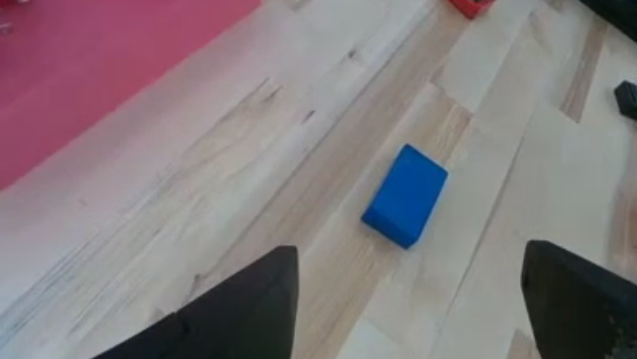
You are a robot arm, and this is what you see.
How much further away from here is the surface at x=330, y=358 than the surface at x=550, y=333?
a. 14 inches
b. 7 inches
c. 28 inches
b

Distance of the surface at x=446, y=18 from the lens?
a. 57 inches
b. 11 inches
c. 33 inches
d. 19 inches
d

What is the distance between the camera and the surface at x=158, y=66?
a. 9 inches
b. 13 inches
b

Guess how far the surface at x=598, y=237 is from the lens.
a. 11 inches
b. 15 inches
b

